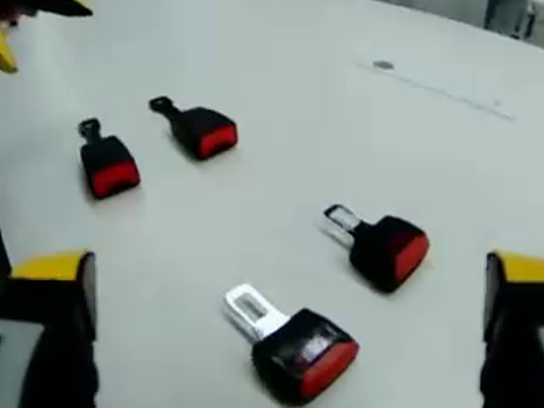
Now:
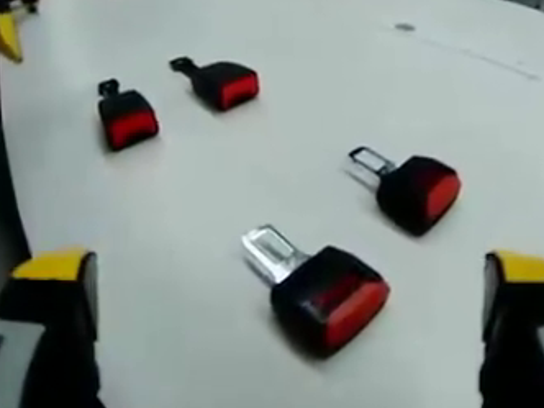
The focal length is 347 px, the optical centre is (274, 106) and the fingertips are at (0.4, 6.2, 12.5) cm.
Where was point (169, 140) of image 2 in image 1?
[150, 190]
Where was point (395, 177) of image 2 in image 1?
[368, 237]
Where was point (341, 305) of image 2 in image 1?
[315, 362]
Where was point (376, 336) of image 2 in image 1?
[346, 388]
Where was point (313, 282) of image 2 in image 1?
[291, 341]
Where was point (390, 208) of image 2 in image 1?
[362, 267]
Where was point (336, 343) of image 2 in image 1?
[311, 394]
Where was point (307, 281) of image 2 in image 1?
[285, 339]
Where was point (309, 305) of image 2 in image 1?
[286, 361]
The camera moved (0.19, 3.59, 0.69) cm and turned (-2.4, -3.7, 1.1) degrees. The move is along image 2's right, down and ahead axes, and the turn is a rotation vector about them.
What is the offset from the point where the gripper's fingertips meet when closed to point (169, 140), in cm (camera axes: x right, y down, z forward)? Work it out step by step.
Same point in image 1: (150, 190)
Lens distortion: too large to triangulate
Depth by eye ≈ 30.1 cm
Right of the camera ≈ -9.5 cm
Down from the camera ≈ 3.0 cm
Offset = (right, down, depth) - fingertips = (-9.5, 3.0, 30.1) - (0.4, 6.2, 12.5) = (-9.9, -3.2, 17.6) cm
Would closing now pinch that exact spot? no
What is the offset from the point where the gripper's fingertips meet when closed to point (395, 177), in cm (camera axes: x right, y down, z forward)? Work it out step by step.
Same point in image 1: (368, 237)
Lens distortion: too large to triangulate
Depth by eye ≈ 21.8 cm
Right of the camera ≈ 8.1 cm
Down from the camera ≈ 4.8 cm
Offset = (right, down, depth) - fingertips = (8.1, 4.8, 21.8) - (0.4, 6.2, 12.5) = (7.7, -1.4, 9.3) cm
Would closing now pinch that exact spot? no
